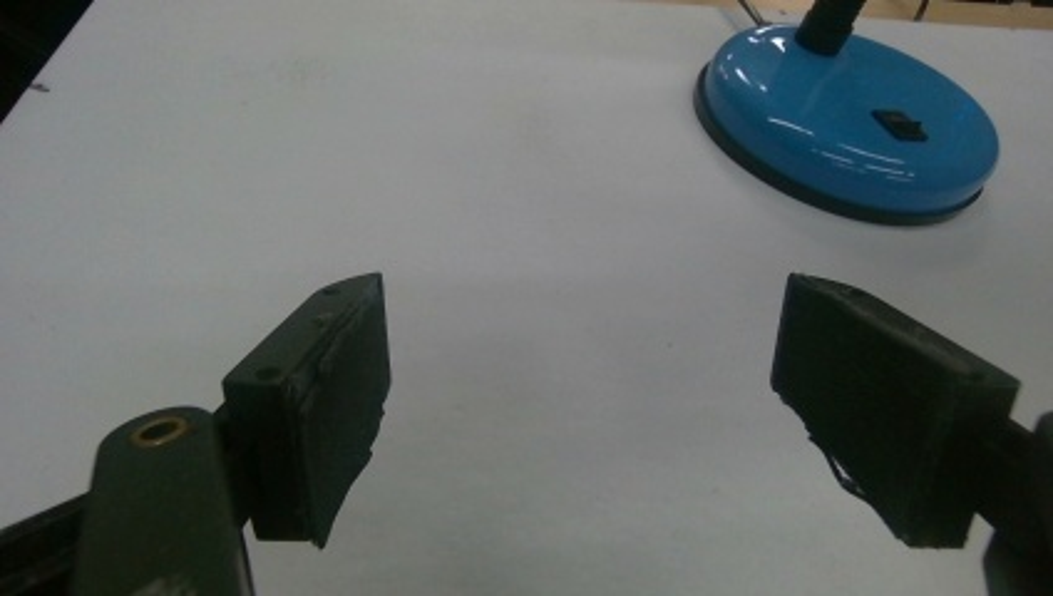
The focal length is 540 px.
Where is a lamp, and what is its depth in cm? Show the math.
Pixel: (858, 122)
Endpoints: (743, 32), (948, 212)
Span in the image = √((948 − 743)² + (212 − 32)²) = 273 px
True span ≈ 13.2 cm
Depth = focal length × true span ÷ span in the image = 540 × 13.2 ÷ 273 = 26.1 cm
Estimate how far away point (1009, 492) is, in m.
0.061
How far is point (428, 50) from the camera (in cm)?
27.6
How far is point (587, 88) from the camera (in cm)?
27.4
